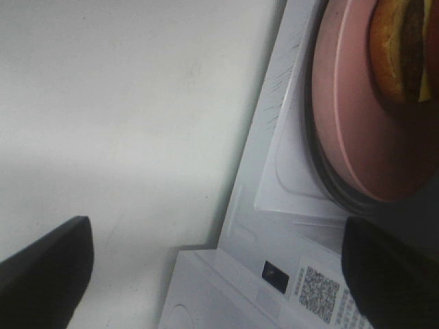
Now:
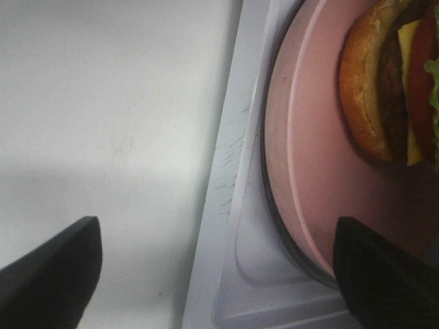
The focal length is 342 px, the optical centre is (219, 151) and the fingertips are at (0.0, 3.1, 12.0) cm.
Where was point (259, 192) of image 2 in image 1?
[299, 117]
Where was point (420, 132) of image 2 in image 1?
[432, 73]
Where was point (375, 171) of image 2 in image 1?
[390, 116]
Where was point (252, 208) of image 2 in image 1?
[291, 128]
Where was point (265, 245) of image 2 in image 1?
[298, 162]
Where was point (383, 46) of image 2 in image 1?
[409, 4]
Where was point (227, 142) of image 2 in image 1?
[276, 74]
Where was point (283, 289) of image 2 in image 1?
[306, 200]
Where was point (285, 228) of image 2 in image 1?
[322, 151]
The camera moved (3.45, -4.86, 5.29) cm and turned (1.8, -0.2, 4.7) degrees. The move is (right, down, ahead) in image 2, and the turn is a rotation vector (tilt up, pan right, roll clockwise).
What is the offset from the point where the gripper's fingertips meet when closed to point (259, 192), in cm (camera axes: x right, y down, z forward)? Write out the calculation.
Same point in image 1: (299, 117)
Lens distortion: small
Corrected for the turn = (299, 117) rotated by (-1.8, 0.2, -4.7) degrees = (297, 121)
Shift in y = 121 - 192 = -71 px
Pixels from centre = 121 - 151 = -30 px
Depth = (focal length * move down - pixels from centre * move ahead) / shift = (342 * (-4.86) - (-30) * 5.29) / (-71) = (-1662.12 - (-158.7)) / (-71) = -1503.42 / (-71) = 21.2 cm
Right of the camera = (x - centre x) * depth / focal length = (259 - 219) * 21.2 / 342 = 2.5 cm
Down from the camera = (y - centre y) * depth / focal length = (192 - 151) * 21.2 / 342 = 2.5 cm
Offset = (right, down, depth) - fingertips = (2.5, 2.5, 21.2) - (0.0, 3.1, 12.0) = (2.5, -0.6, 9.2) cm
Would the fingertips close on that exact spot? no
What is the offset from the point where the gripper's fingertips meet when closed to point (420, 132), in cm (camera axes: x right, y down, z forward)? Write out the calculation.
Same point in image 1: (432, 73)
Lens distortion: small
Corrected for the turn = (432, 73) rotated by (-1.8, 0.2, -4.7) degrees = (425, 67)
Shift in y = 67 - 132 = -65 px
Pixels from centre = 67 - 151 = -84 px
Depth = (focal length * move down - pixels from centre * move ahead) / shift = (342 * (-4.86) - (-84) * 5.29) / (-65) = (-1662.12 - (-444.36)) / (-65) = -1217.76 / (-65) = 18.7 cm
Right of the camera ~ 10.8 cm
Down from the camera ~ -1.0 cm
Offset = (right, down, depth) - fingertips = (10.8, -1.0, 18.7) - (0.0, 3.1, 12.0) = (10.8, -4.1, 6.7) cm
Would the fingertips close on that exact spot? no
